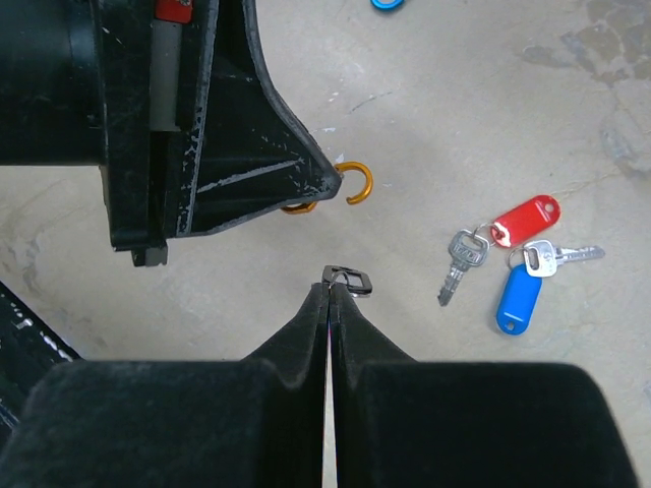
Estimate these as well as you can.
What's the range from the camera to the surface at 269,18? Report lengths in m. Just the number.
0.280
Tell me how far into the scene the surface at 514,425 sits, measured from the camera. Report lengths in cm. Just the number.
3.1
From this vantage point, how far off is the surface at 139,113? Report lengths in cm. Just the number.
9.7
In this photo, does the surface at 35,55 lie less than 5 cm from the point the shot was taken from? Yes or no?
no
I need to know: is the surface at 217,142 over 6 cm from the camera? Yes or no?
yes
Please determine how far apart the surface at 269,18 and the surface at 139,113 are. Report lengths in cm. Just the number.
22.4
